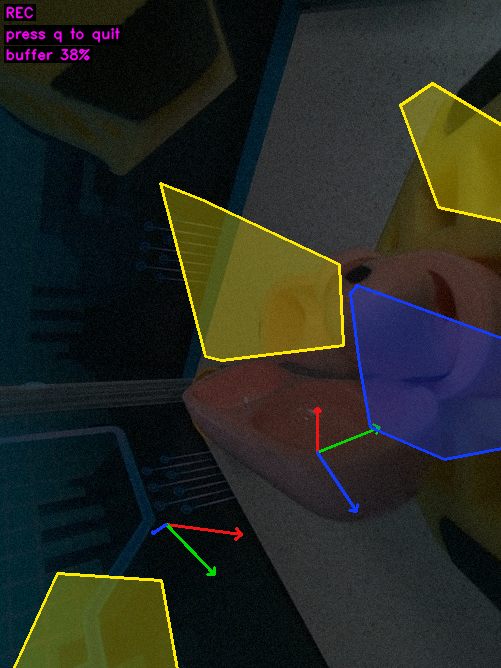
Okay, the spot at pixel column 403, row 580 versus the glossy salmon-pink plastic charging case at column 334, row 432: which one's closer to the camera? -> The glossy salmon-pink plastic charging case at column 334, row 432.
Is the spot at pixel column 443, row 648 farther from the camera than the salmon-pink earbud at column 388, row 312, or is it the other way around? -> The spot at pixel column 443, row 648.
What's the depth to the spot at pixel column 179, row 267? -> 75.8 centimeters.
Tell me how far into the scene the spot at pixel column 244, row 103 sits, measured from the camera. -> 65.5 centimeters.
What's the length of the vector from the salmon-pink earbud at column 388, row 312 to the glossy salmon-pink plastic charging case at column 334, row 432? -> 1.9 centimeters.
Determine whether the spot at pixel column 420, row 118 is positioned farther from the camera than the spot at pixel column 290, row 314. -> Yes.
